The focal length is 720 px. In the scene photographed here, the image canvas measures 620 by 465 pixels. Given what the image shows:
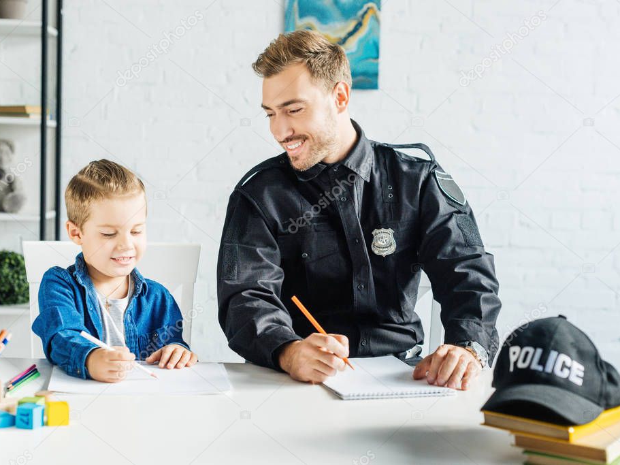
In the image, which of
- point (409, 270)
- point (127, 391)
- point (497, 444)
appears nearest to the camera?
point (497, 444)

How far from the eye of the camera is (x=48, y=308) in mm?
1238

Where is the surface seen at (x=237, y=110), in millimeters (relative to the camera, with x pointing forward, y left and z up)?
(2661, 271, 453)

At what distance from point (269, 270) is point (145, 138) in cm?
138

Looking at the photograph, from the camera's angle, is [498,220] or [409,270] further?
[498,220]

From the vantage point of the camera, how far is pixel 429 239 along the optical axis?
1521 mm

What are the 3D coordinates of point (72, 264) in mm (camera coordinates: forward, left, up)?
(1443, 482, -65)

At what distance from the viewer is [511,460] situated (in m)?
0.85

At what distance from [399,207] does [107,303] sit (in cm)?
63

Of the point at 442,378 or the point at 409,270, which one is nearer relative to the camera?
the point at 442,378

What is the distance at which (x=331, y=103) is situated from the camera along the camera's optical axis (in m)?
1.61

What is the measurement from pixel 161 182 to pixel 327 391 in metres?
1.72

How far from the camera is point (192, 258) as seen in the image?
1.61 meters

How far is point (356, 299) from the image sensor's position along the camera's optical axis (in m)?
1.49

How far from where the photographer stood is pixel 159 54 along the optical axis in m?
2.64

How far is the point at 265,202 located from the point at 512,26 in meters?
1.61

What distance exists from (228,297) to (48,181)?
5.10 ft

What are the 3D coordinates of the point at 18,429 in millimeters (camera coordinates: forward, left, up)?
(890, 366, -247)

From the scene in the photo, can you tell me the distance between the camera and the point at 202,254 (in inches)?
106

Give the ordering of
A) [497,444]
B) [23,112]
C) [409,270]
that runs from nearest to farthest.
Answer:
[497,444], [409,270], [23,112]

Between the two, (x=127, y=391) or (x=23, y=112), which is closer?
(x=127, y=391)

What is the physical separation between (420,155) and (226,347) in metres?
1.04

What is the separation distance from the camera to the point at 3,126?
270 cm
